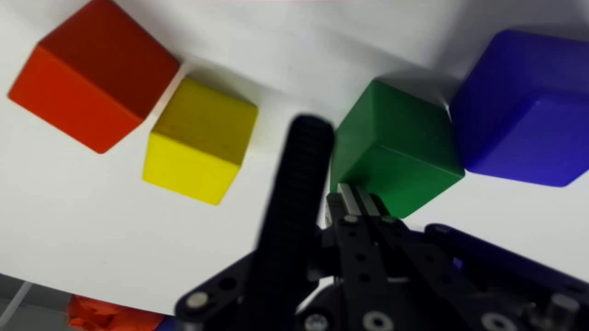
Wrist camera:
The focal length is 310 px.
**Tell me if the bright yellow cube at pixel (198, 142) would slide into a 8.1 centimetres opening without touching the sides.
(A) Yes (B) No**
(A) Yes

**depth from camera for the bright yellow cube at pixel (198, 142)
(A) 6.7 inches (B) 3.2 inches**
(A) 6.7 inches

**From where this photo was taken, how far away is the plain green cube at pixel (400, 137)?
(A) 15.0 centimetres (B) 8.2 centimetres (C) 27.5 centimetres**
(A) 15.0 centimetres

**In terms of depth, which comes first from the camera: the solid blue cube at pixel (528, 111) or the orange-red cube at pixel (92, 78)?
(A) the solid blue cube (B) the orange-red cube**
(A) the solid blue cube

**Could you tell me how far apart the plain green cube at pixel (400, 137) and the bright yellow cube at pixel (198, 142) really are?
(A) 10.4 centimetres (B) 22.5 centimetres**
(A) 10.4 centimetres

